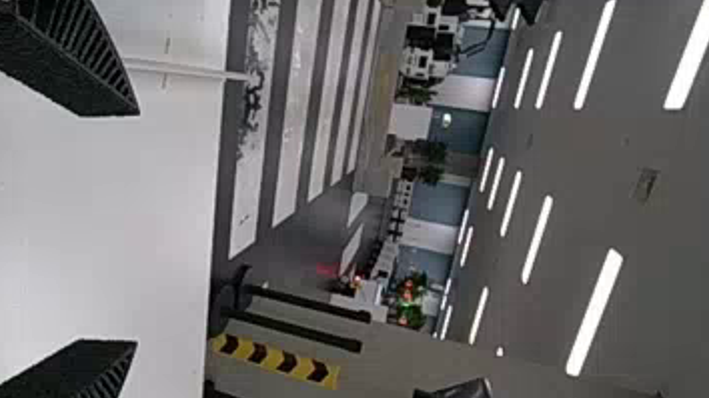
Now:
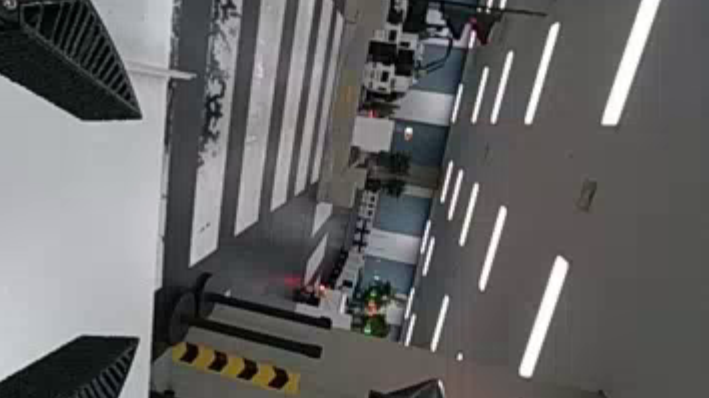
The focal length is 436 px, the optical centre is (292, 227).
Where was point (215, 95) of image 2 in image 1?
[254, 86]
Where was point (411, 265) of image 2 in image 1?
[448, 255]
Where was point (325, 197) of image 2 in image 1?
[361, 186]
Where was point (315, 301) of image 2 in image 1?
[350, 291]
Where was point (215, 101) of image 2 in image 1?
[254, 92]
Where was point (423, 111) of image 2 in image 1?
[462, 96]
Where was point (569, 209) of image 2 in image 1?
[624, 199]
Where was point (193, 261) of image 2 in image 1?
[232, 253]
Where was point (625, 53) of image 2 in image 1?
[696, 29]
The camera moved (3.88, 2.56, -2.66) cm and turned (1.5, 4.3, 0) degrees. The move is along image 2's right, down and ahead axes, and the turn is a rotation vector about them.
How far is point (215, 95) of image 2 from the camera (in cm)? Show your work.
Same point in image 1: (254, 86)
Lens distortion: small
Corrected for the turn = (254, 86) rotated by (-1.5, -4.3, 0) degrees = (221, 97)
Disparity in x = 221 - 215 = 6 px, too small to triangulate
Estimated depth ~ 251.0 cm
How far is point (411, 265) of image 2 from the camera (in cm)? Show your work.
Same point in image 1: (448, 255)
Lens distortion: small
Corrected for the turn = (448, 255) rotated by (-1.5, -4.3, 0) degrees = (412, 266)
Disparity in x = 412 - 411 = 1 px, too small to triangulate
Estimated depth ~ 1458.6 cm
